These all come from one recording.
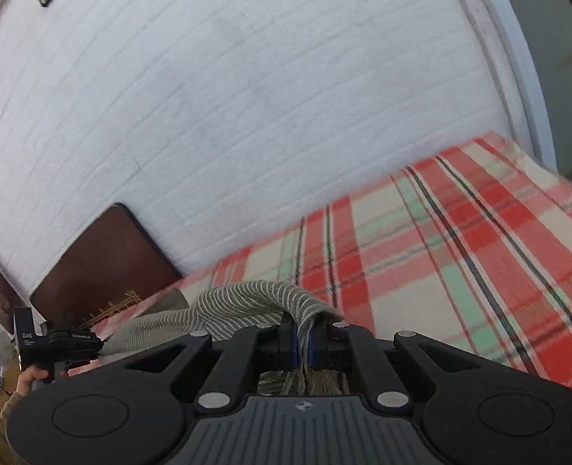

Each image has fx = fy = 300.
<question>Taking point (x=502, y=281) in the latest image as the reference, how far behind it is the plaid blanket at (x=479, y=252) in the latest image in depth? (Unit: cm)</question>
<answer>approx. 4.1 cm</answer>
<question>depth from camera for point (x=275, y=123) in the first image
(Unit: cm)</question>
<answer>approx. 51.3 cm</answer>
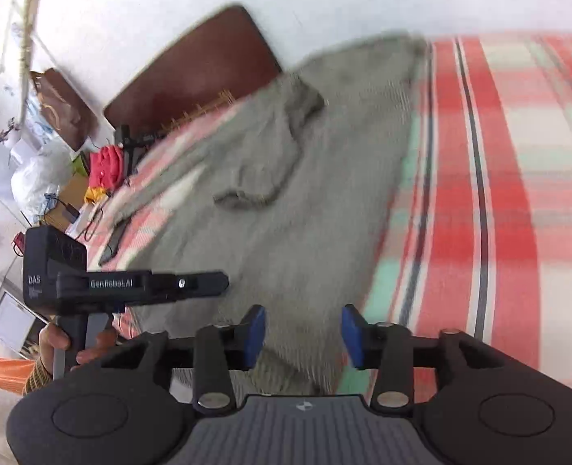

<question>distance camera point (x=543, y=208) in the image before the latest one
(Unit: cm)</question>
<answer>approx. 23.0 cm</answer>
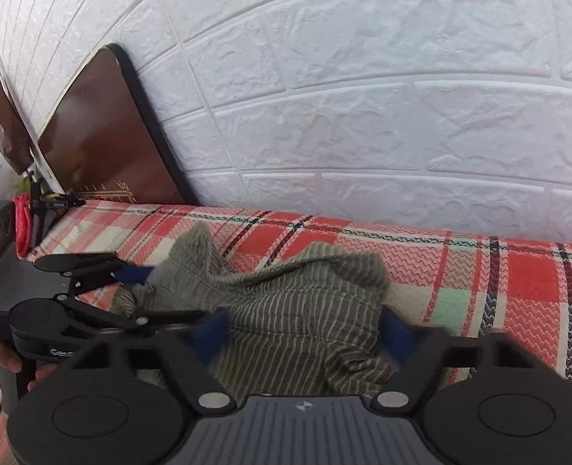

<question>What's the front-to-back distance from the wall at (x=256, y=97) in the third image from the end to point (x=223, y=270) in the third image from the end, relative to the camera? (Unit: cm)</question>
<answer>approx. 8.4 cm</answer>
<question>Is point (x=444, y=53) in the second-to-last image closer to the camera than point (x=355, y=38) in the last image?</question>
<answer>no</answer>
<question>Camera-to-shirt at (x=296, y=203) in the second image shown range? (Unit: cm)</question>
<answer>approx. 32.6 cm</answer>
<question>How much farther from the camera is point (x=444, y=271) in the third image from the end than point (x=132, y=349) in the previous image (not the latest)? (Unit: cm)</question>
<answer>19.3 cm</answer>
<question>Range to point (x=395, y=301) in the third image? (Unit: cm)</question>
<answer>approx. 15.8 cm</answer>
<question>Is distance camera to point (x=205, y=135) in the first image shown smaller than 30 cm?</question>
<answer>no</answer>
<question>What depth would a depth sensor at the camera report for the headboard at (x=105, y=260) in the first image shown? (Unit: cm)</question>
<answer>approx. 71.4 cm</answer>
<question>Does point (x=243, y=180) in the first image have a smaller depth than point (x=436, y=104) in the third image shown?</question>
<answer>no</answer>
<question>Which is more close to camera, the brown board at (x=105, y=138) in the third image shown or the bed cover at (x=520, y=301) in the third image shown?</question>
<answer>the bed cover</answer>
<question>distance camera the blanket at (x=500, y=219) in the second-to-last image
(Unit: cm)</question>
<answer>approx. 20.0 cm</answer>
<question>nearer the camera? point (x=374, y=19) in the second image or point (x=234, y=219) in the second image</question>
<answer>point (x=234, y=219) in the second image</answer>
